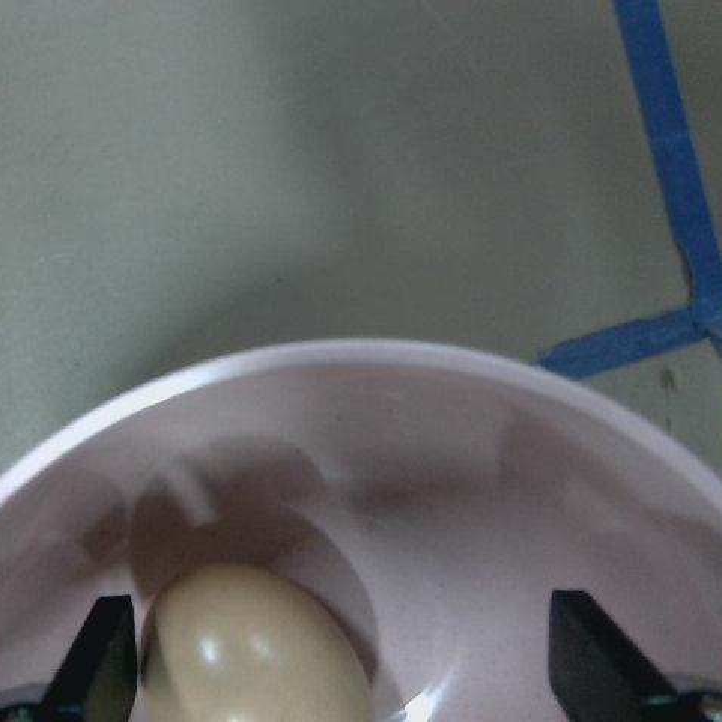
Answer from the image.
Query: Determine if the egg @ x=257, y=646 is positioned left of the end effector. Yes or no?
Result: yes
